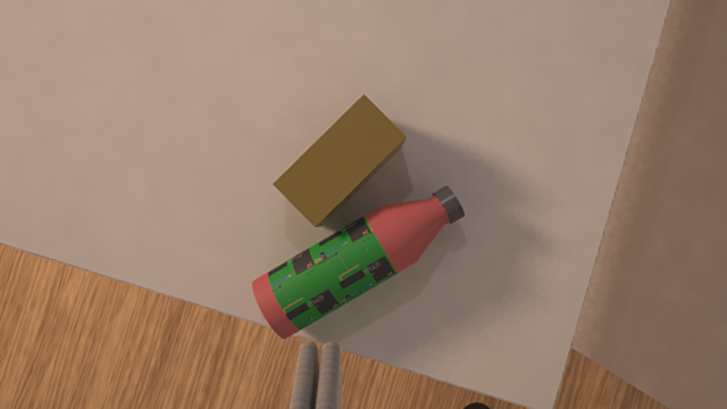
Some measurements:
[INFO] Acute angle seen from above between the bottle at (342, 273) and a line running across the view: 30°
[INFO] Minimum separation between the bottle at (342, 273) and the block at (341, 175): 1.1 cm
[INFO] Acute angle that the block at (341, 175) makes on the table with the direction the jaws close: 44°
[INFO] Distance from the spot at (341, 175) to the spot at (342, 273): 7.6 cm
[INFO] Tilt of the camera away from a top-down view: 2°
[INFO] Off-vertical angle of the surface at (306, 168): 90°
